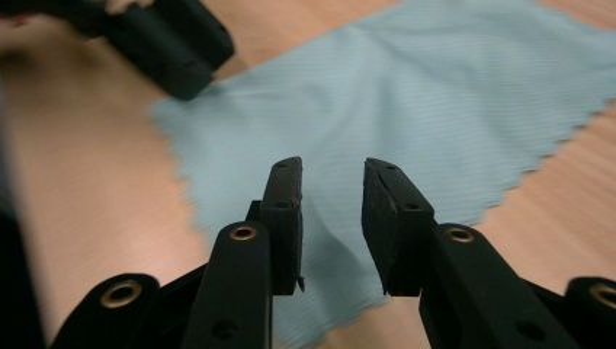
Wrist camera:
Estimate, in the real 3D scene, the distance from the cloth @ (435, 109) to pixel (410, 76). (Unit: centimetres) About 2.7 centimeters
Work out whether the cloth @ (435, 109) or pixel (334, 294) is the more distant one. The cloth @ (435, 109)
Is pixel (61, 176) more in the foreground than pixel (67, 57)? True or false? True
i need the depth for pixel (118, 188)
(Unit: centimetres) About 14.3 centimeters
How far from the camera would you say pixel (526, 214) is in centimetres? About 13.3 centimeters
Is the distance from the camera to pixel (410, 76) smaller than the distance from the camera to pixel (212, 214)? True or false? False
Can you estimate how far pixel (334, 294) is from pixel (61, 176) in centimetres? About 13.5 centimeters
